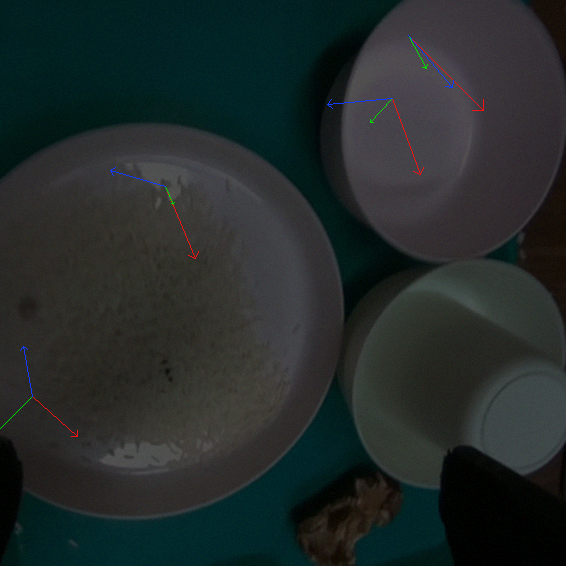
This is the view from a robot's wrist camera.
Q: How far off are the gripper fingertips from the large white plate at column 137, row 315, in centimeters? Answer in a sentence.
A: The distance from the fingertips to the large white plate at column 137, row 315 is 16.2 cm.
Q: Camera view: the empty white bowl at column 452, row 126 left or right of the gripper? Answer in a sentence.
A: The empty white bowl at column 452, row 126 is positioned to the gripper's right.
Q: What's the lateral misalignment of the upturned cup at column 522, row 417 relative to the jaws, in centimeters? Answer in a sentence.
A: Centering the tool tip on the upturned cup at column 522, row 417 calls for a sideways translation of 12.3 cm right.
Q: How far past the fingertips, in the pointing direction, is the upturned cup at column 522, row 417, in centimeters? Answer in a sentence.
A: The upturned cup at column 522, row 417 lies ahead of the gripper tips, along the gripper axis, by 9.7 cm.
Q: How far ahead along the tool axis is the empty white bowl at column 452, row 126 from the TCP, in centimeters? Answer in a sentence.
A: Counting only the direction the gripper points, the empty white bowl at column 452, row 126 is ahead of the jaw tips by 20.7 cm.
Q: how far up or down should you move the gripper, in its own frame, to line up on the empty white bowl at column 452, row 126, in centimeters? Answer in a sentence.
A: In the wrist camera image, the vertical offset of the empty white bowl at column 452, row 126 from the gripper's pointing line is 2.9 cm up.
